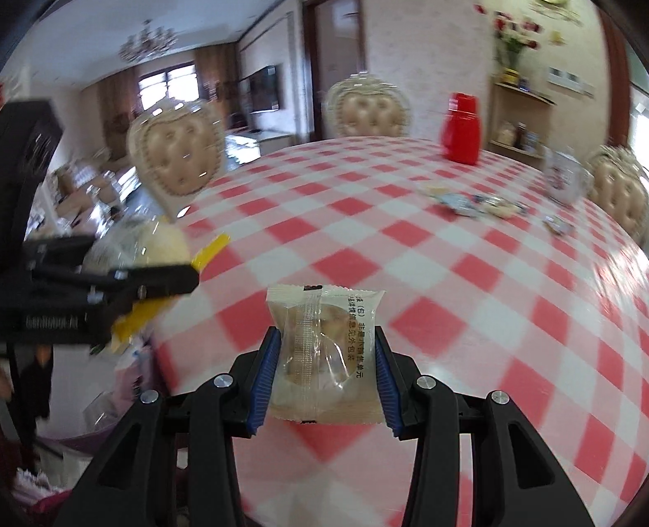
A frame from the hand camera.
Please determine whether the spot at (234, 158) is closer to the camera than the spot at (133, 245). Yes or no?

No.

Please determine whether the spot at (158, 174) is closer to the camera than the spot at (408, 465). Yes or no?

No.

Please determine whether the spot at (404, 96) is closer to the camera than the spot at (463, 280). Yes or no?

No.

Estimate how far from the lens the spot at (121, 175) is.

285.0 centimetres.

If you stretched a string from the spot at (121, 175) straight to the spot at (408, 465), how long would it be?

449.1 centimetres.

How much distance lies between the spot at (404, 96) and the spot at (133, 245), point to point?

168.0 centimetres.

Give the 3D distance separating the spot at (158, 174) and the spot at (463, 280).

115.2 centimetres.

